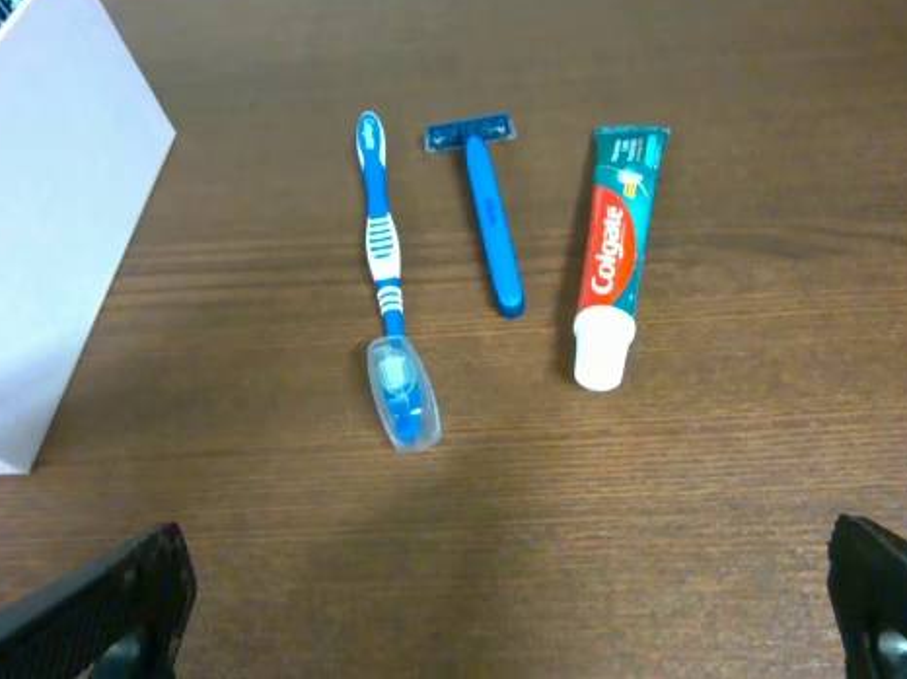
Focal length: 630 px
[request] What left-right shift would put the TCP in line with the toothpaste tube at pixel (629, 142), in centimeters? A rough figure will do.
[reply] 6 cm to the right
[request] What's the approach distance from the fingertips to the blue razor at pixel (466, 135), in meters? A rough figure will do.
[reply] 0.24 m
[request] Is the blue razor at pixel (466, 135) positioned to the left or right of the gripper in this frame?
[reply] Left
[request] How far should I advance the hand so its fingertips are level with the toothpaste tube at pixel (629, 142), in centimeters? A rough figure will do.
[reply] 22 cm
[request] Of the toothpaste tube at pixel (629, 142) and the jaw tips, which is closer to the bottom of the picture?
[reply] The jaw tips
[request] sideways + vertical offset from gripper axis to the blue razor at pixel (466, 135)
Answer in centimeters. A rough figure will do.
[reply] 1 cm to the left / 3 cm up
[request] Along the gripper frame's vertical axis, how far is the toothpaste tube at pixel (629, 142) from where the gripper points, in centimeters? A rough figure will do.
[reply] 3 cm up
